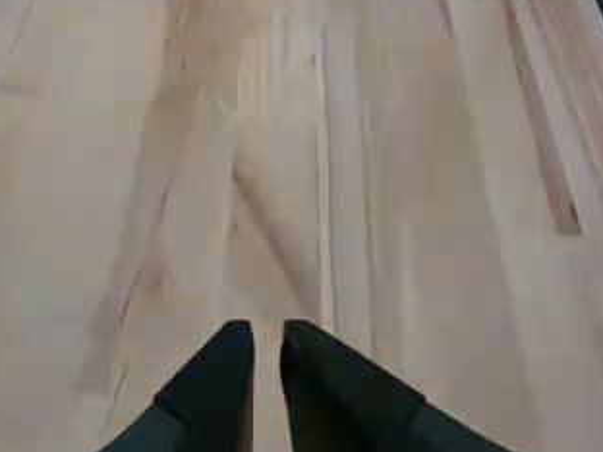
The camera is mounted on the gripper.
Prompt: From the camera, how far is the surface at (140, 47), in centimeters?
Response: 38.1 cm.

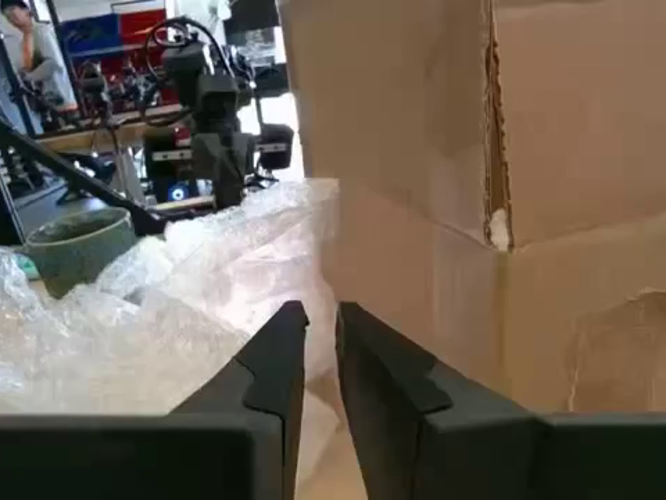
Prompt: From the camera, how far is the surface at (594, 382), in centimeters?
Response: 21.7 cm.

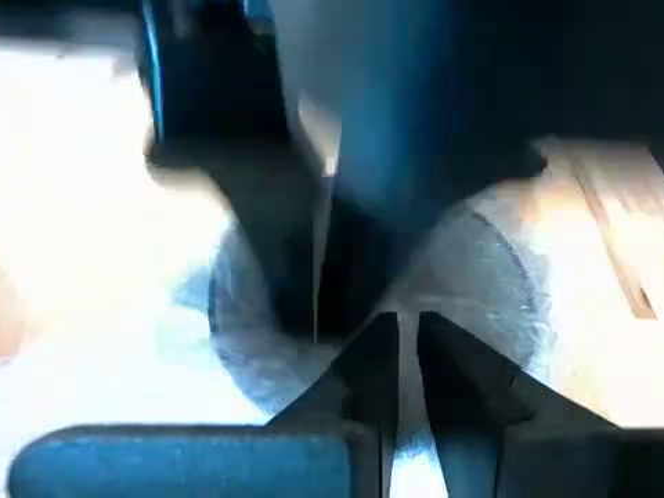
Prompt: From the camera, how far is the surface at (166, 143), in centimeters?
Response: 9.9 cm.

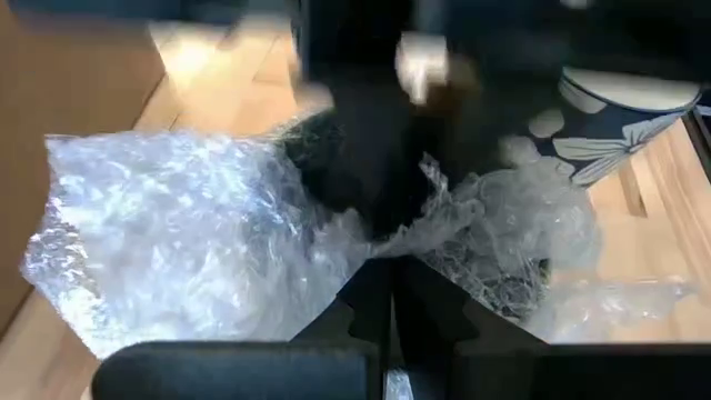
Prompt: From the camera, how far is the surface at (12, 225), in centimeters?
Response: 18.5 cm.

